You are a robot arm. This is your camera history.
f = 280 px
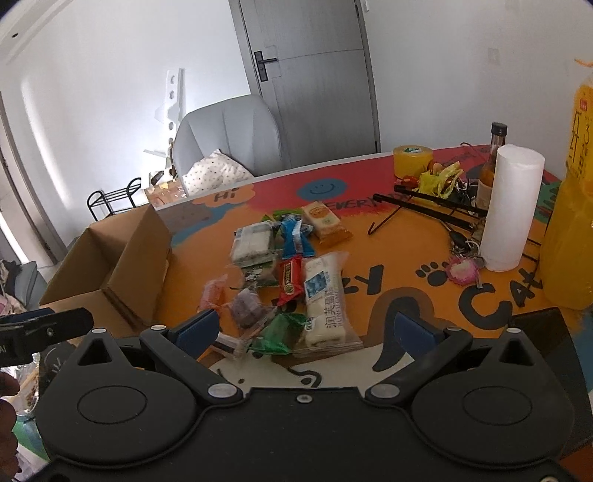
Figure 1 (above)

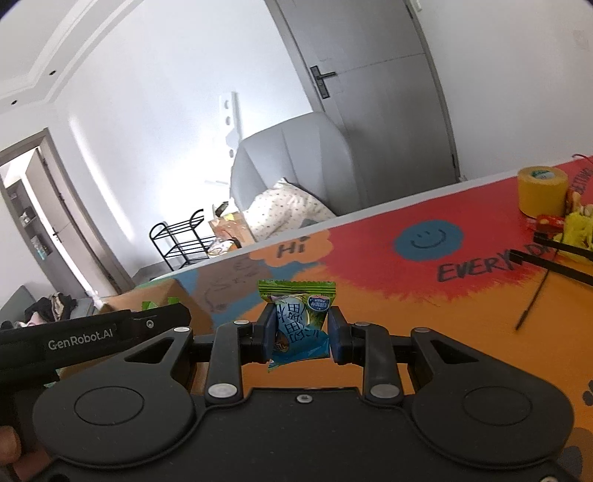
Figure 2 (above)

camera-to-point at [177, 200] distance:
218 centimetres
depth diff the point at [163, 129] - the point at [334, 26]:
50 centimetres
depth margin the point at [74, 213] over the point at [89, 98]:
45 centimetres
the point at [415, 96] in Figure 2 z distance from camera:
153 centimetres
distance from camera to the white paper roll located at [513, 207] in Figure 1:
23 centimetres
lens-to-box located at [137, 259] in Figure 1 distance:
32 centimetres
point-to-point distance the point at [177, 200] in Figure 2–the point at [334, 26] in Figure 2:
182 centimetres
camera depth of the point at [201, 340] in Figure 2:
9 centimetres
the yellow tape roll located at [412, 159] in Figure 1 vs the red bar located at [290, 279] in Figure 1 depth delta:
15 centimetres
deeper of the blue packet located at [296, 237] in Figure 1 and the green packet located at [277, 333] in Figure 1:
The blue packet
